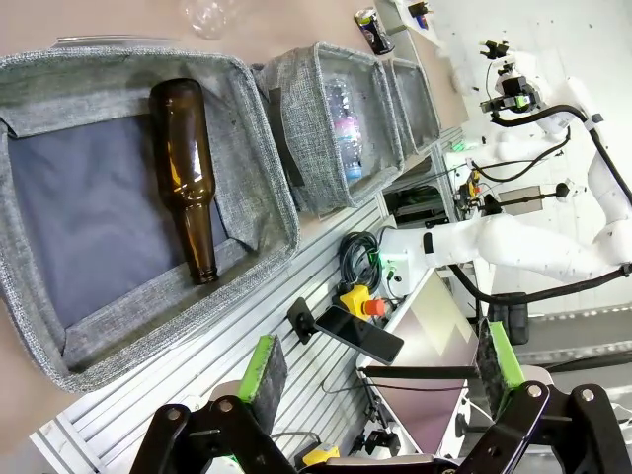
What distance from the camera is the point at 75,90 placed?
242 mm

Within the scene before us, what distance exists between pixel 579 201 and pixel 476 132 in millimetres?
1147

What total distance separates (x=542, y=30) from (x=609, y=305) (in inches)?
110.11

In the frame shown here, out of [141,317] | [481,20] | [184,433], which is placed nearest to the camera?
[184,433]

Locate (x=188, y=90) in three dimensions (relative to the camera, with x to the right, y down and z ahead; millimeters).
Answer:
(-124, -147, 310)

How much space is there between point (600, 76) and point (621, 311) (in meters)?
2.361

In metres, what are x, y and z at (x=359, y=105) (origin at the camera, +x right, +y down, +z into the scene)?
(0.081, -0.256, 0.631)

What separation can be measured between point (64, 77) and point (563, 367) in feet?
2.373

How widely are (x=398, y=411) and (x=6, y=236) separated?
2.770 feet

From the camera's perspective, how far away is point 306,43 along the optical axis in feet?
1.907

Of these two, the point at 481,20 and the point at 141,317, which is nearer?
the point at 141,317

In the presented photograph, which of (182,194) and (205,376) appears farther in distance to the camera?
(205,376)

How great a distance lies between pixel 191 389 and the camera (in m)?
0.471

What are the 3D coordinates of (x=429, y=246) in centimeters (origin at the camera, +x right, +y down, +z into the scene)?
(29.1, 1.0, 89.6)

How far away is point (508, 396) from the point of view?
9.2 centimetres

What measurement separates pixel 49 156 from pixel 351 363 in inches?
29.32

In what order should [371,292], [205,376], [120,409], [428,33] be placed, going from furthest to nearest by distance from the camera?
1. [428,33]
2. [371,292]
3. [205,376]
4. [120,409]

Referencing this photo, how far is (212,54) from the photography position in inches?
12.09

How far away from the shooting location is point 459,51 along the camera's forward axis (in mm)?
2635

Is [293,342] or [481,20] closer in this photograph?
[293,342]

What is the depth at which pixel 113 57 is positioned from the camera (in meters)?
0.222

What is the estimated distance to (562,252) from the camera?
701mm

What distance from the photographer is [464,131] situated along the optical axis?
2820 millimetres
